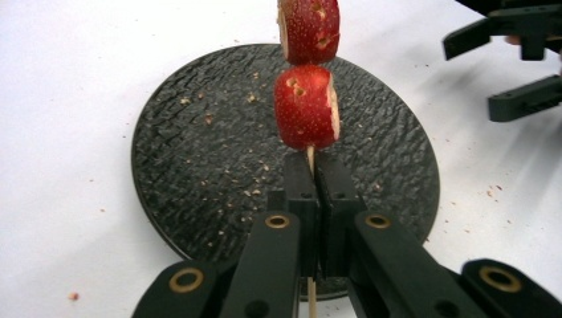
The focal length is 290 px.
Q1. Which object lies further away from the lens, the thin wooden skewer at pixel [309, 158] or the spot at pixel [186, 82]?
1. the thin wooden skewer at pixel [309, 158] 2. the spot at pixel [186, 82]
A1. 2.

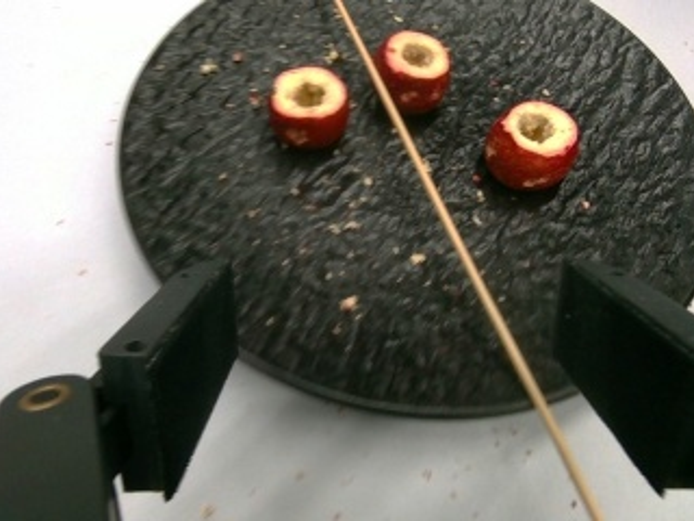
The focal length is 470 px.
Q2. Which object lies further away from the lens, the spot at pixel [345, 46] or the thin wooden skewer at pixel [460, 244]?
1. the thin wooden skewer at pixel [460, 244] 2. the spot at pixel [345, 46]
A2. 2.

